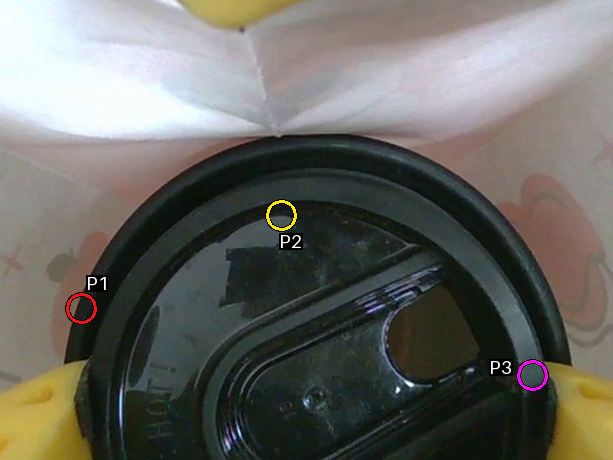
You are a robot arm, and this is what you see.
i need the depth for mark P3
8.2 centimeters.

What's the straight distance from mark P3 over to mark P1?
7.1 centimeters.

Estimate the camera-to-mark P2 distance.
8.8 centimeters.

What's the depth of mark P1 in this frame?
9.4 centimeters.

